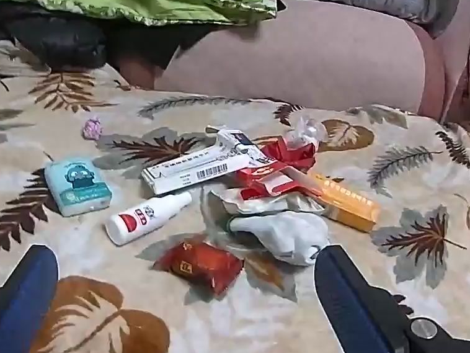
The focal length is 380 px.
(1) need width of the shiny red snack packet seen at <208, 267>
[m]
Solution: Approximately 0.036 m
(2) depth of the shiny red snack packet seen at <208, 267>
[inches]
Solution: Approximately 12.0 in
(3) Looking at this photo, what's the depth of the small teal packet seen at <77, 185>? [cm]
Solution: Approximately 38.1 cm
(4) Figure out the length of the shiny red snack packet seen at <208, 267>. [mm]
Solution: Approximately 63 mm
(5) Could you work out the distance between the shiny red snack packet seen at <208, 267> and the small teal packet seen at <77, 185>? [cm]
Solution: Approximately 16.2 cm
